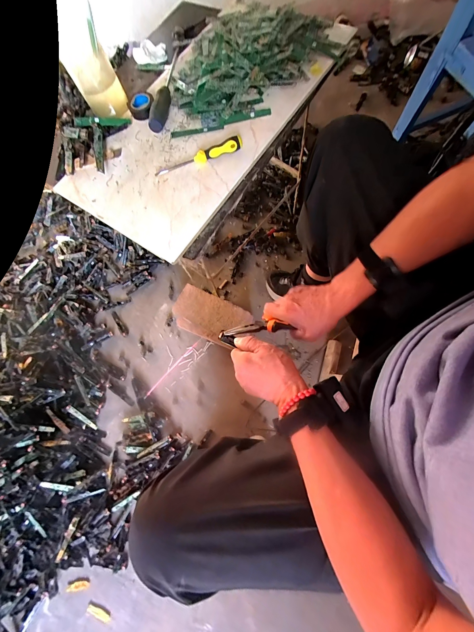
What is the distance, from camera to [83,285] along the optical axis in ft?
2.90

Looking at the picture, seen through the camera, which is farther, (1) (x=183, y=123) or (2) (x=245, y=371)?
(1) (x=183, y=123)

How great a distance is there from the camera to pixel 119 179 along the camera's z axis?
47.3cm

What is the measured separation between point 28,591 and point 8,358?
1.888ft

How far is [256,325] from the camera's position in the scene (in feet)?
1.41

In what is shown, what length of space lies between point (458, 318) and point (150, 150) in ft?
1.76

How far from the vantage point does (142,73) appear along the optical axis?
55.4 centimetres

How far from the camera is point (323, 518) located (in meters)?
0.27

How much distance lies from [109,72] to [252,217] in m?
0.53

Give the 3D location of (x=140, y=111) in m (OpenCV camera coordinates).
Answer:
(-0.180, -0.380, 0.493)

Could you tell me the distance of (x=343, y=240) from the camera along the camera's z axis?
15.92 inches

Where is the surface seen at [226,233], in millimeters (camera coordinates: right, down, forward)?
(-37, -280, 906)

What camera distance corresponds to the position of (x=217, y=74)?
0.47m

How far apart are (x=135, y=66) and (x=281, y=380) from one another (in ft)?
2.29

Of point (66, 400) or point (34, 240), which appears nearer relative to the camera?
point (66, 400)

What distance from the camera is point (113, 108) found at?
50.4 cm

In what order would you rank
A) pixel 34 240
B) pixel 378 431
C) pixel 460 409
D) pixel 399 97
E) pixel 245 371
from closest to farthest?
1. pixel 460 409
2. pixel 378 431
3. pixel 245 371
4. pixel 399 97
5. pixel 34 240

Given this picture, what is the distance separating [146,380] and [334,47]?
0.88 meters

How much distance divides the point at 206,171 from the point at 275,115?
6.43 inches

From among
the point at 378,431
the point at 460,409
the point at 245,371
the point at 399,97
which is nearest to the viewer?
the point at 460,409

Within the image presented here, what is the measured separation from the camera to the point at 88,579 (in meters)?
0.65

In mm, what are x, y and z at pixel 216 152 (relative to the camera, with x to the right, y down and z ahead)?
(-35, -279, 452)

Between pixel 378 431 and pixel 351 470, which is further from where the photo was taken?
pixel 378 431
